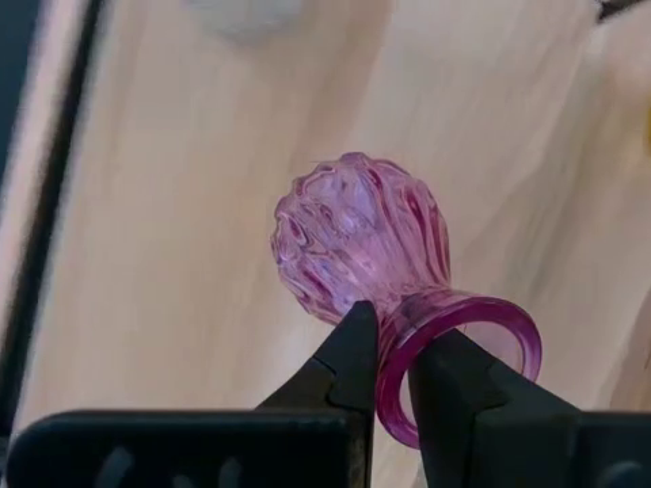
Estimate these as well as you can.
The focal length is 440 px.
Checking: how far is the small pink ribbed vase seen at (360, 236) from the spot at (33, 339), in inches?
around 6.9 inches
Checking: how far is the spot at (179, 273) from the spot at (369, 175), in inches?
around 4.4 inches
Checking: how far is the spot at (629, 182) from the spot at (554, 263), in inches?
around 2.5 inches
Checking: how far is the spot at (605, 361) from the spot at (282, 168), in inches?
around 9.0 inches
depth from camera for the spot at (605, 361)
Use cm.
around 25.9 centimetres
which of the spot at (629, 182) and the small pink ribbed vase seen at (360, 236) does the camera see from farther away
the spot at (629, 182)
